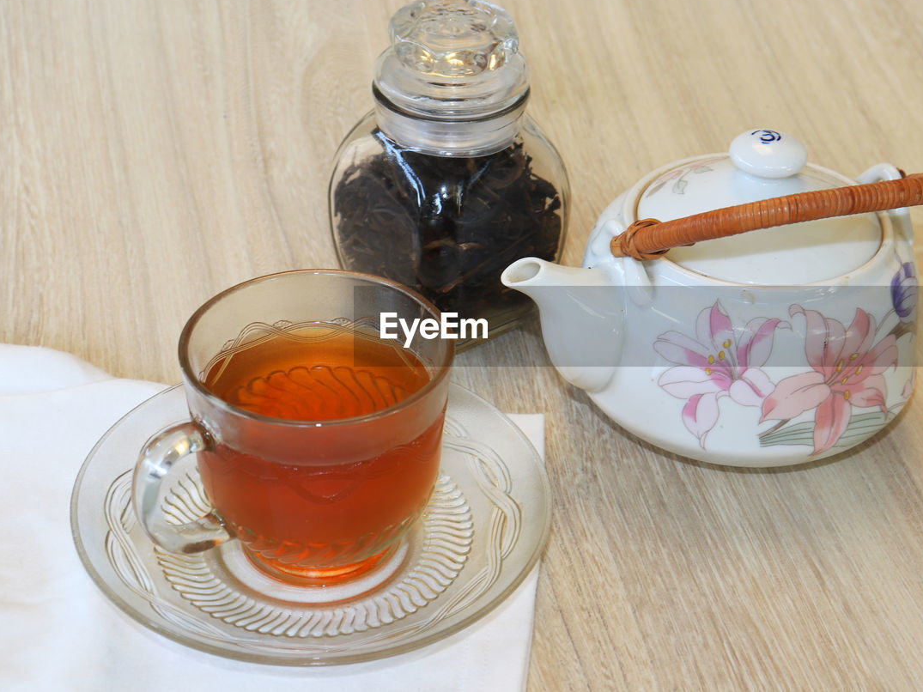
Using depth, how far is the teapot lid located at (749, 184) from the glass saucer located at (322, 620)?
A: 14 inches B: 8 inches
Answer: B
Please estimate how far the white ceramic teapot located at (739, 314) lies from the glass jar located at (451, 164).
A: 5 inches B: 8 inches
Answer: A
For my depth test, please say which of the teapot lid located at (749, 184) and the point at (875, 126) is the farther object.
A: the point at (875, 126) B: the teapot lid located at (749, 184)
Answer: A
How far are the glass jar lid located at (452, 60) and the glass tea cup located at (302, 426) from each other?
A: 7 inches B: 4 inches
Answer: A
